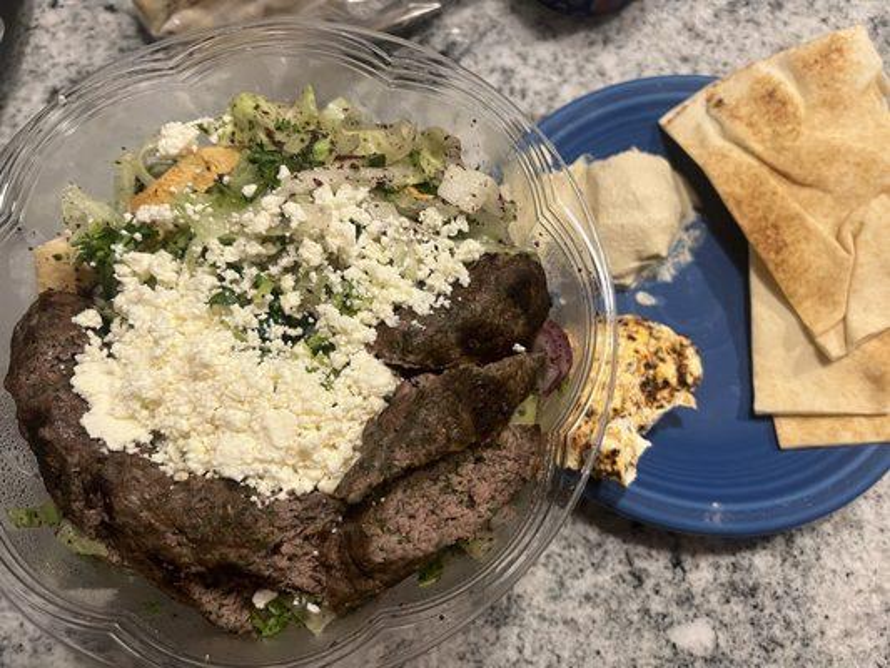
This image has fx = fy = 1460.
closest to cam between the salad in bowl and the surface at 787,556? Answer: the salad in bowl
what is distance of the browned meat piece at 276,533 to the camera Answer: about 0.513 metres
Say how far the salad in bowl at 288,358 is from the surface at 690,144. Answer: about 0.231 metres
What is the depth value of the surface at 690,144? Answer: about 0.651 metres
Does the surface at 181,50 sit beyond the 0.3 metres mark from the camera? True or false? Answer: true
Tell me how far into the scene the surface at 486,354 sits, measured from the camera. Answer: about 0.547 metres
